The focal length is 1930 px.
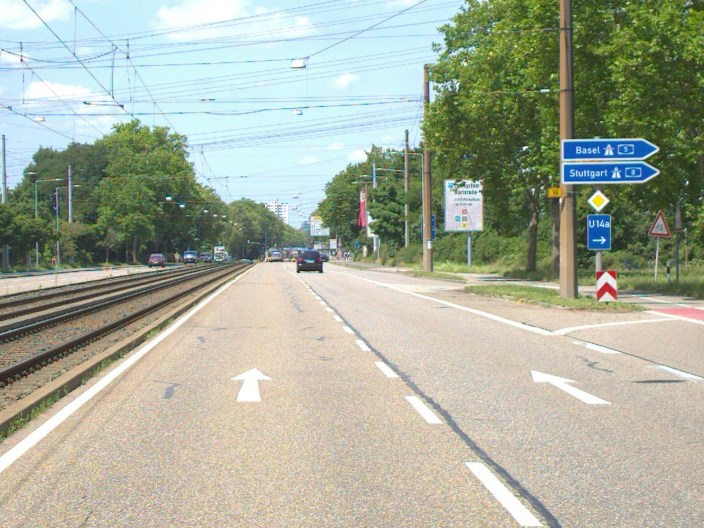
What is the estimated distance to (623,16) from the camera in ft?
177

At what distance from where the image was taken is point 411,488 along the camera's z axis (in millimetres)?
12197

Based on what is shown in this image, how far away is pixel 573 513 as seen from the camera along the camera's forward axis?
441 inches

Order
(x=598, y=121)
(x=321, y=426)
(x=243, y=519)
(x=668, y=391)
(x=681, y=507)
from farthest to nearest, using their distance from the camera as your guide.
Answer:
1. (x=598, y=121)
2. (x=668, y=391)
3. (x=321, y=426)
4. (x=681, y=507)
5. (x=243, y=519)

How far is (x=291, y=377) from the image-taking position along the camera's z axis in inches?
867

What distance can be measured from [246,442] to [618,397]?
6.02 meters

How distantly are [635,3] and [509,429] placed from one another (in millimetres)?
43276

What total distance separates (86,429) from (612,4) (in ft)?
134

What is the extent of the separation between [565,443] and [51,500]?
5.12m

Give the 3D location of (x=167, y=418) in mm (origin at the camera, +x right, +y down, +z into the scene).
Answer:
(-1618, 1348, 16841)

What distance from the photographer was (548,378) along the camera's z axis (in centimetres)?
2236

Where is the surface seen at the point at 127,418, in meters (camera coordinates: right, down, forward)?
(-1.96, 1.34, 16.81)

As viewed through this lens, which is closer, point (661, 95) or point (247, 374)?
point (247, 374)

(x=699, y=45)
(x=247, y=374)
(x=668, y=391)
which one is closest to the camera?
(x=668, y=391)

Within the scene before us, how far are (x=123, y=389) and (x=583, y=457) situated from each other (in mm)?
6850

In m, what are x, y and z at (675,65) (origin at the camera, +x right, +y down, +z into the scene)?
(9.07, -5.54, 54.32)

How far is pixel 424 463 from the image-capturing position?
13.6m

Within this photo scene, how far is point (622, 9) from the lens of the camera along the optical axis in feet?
178

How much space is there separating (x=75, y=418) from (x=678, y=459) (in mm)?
5433

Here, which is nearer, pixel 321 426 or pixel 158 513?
pixel 158 513

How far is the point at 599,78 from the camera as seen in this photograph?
5584 cm

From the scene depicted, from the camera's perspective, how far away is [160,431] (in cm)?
1562

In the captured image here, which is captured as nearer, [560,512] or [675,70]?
[560,512]
